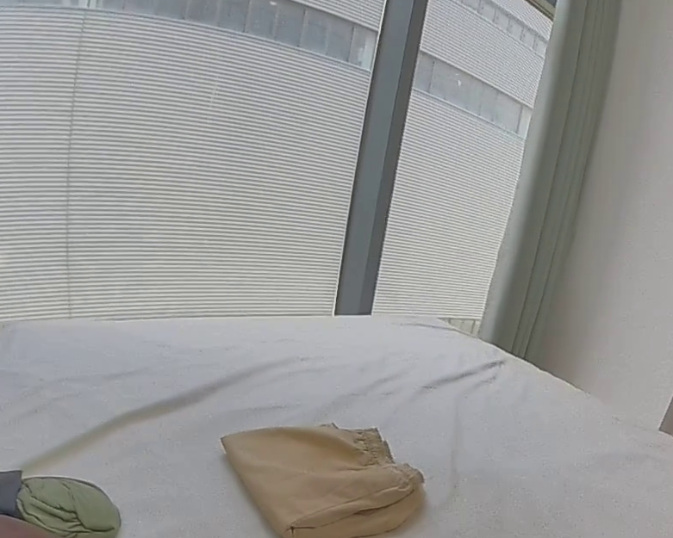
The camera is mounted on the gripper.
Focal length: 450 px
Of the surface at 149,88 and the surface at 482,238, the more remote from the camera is the surface at 482,238.
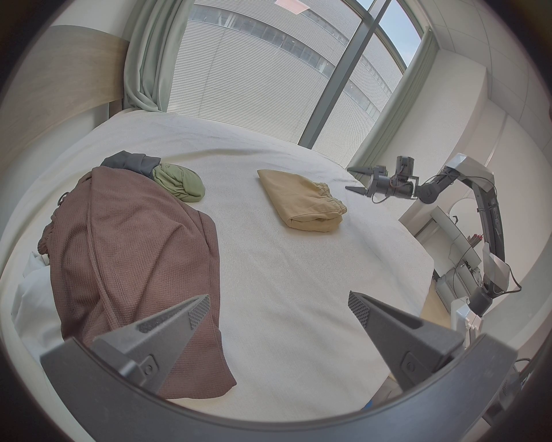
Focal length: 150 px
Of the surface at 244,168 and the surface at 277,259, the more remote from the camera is the surface at 244,168.
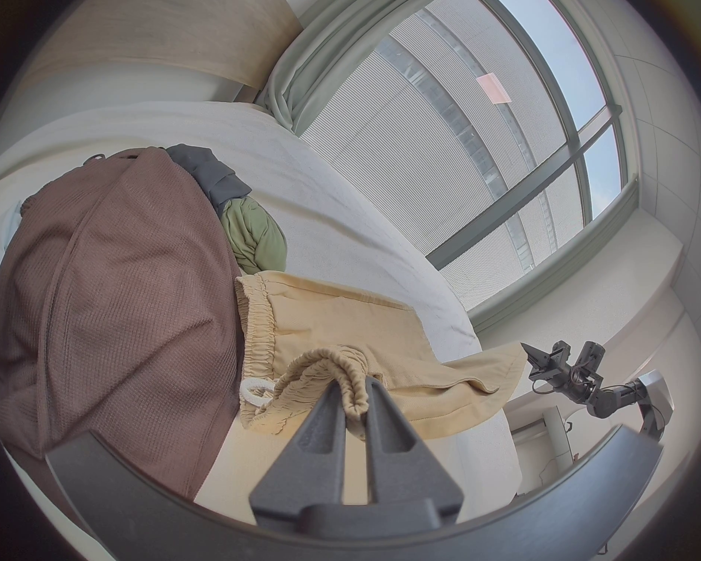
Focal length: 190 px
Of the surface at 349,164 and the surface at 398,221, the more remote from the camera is the surface at 398,221.
